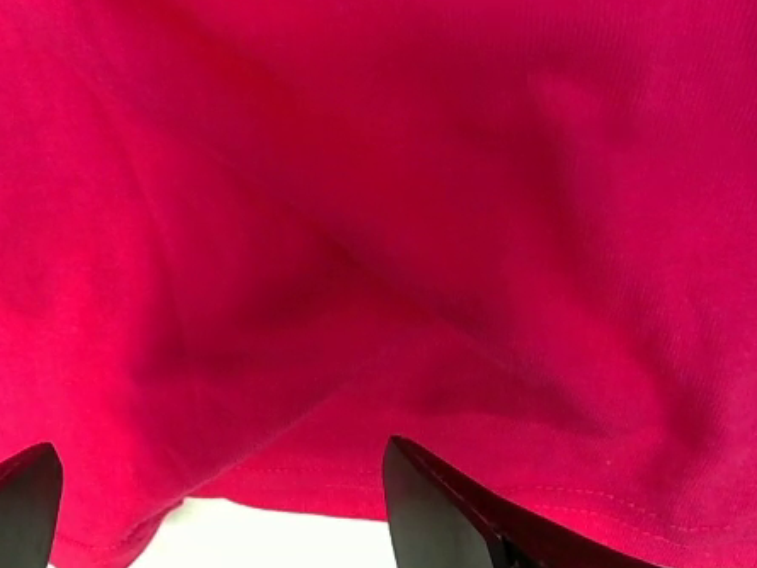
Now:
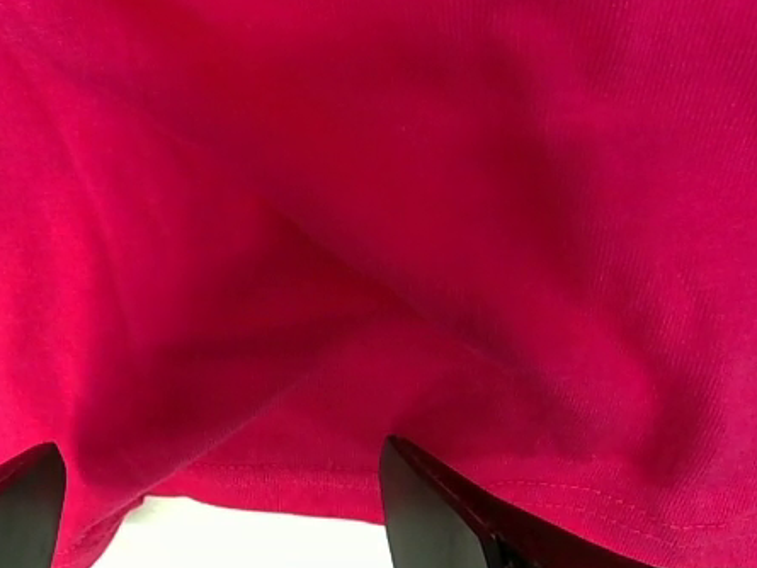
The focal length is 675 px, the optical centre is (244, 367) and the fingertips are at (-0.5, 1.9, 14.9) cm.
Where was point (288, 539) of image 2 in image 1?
[320, 541]
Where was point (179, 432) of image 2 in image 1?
[224, 436]
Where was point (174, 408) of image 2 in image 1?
[223, 414]
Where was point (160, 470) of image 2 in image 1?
[205, 472]
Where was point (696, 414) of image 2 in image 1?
[702, 423]
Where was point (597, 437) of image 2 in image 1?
[611, 445]
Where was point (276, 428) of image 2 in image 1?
[315, 433]
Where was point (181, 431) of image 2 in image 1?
[226, 434]
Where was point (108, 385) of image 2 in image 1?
[162, 392]
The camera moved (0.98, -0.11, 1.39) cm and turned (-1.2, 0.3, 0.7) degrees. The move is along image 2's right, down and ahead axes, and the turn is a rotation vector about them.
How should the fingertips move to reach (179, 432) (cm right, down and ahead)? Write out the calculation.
Match in image 1: (224, 436)
Lens distortion: small
Corrected for the turn = (224, 436) rotated by (1.2, -0.3, -0.7) degrees = (221, 422)
Disparity in x = 221 − 179 = 42 px
Pixels from centre = 221 − 244 = -23 px
Depth = (focal length × move right − pixels from centre × move ahead) / disparity = (675 × 0.98 − (-23) × 1.39) / 42 = (661.5 − (-31.97)) / 42 = 693.47 / 42 = 16.5 cm
Right of the camera = (x − centre x) × depth / focal length = (179 − 244) × 16.5 / 675 = -1.6 cm
Down from the camera = (y − centre y) × depth / focal length = (432 − 367) × 16.5 / 675 = 1.6 cm
Offset = (right, down, depth) − fingertips = (-1.6, 1.6, 16.5) − (-0.5, 1.9, 14.9) = (-1.1, -0.3, 1.6) cm
Would the fingertips close on that exact spot? maybe
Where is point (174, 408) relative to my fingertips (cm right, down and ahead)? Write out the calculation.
Match in image 1: (223, 414)
Lens distortion: small
Corrected for the turn = (223, 414) rotated by (1.2, -0.3, -0.7) degrees = (220, 400)
Disparity in x = 220 − 174 = 46 px
Pixels from centre = 220 − 244 = -24 px
Depth = (focal length × move right − pixels from centre × move ahead) / disparity = (675 × 0.98 − (-24) × 1.39) / 46 = (661.5 − (-33.36)) / 46 = 694.86 / 46 = 15.1 cm
Right of the camera = (x − centre x) × depth / focal length = (174 − 244) × 15.1 / 675 = -1.6 cm
Down from the camera = (y − centre y) × depth / focal length = (408 − 367) × 15.1 / 675 = 0.9 cm
Offset = (right, down, depth) − fingertips = (-1.6, 0.9, 15.1) − (-0.5, 1.9, 14.9) = (-1.1, -1.0, 0.2) cm
Would the fingertips close on that exact spot? maybe
